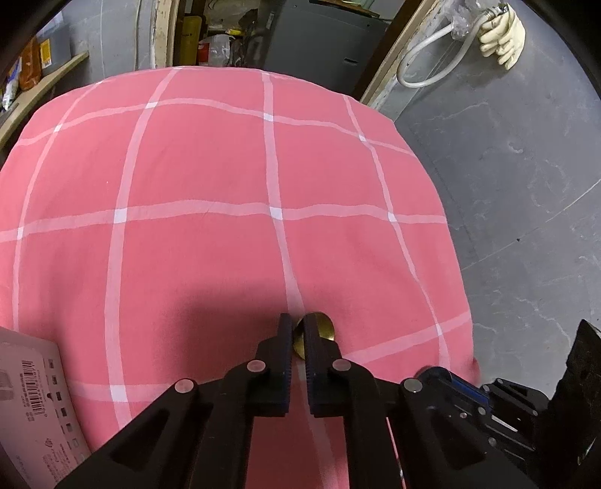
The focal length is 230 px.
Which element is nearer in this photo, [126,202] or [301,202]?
[126,202]

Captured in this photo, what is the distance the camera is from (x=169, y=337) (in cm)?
10.1

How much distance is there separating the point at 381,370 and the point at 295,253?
9.3cm

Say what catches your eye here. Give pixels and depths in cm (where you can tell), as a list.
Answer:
- checked cloth (195, 263): 11.8 cm
- slim brass-gold spoon (322, 330)
- floor (526, 188)

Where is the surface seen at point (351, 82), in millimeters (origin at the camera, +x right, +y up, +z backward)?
(266, 885, -866)

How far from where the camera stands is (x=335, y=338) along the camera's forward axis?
0.427 feet

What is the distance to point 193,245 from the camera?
12.1 centimetres

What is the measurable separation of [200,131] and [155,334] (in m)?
0.14

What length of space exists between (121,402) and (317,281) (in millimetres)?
136

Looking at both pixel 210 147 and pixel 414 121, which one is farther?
pixel 414 121

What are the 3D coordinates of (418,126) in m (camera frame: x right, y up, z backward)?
(0.418, 0.465, -0.614)

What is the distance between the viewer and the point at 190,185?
5.12 inches

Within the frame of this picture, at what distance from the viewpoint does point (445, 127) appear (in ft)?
1.68

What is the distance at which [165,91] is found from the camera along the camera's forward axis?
0.457ft

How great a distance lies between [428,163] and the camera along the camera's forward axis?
61.8 centimetres

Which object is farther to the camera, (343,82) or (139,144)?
(343,82)

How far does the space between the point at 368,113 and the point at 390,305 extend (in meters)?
0.26

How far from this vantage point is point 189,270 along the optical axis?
11.6 cm
